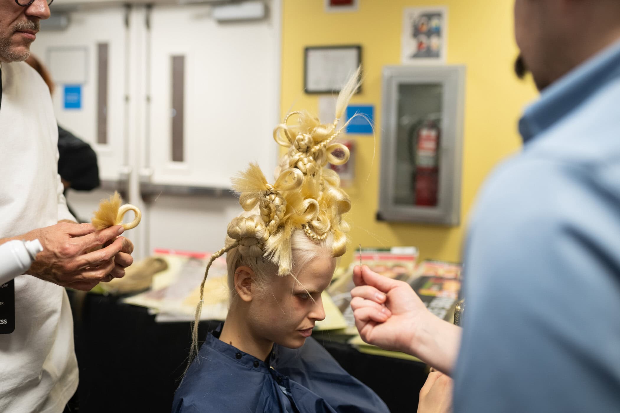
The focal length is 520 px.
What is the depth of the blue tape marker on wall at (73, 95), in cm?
436.7
